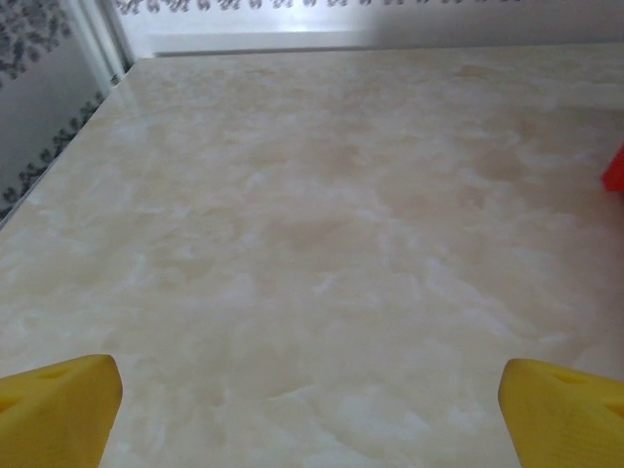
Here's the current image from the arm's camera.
Query: What do the fingertips have to move, sideways, up/down and forward/back, to reach the tray at (614, 170), in inches? Round it. Tell me briefly.
Result: 8 inches to the right, 0 inches up and 7 inches forward.
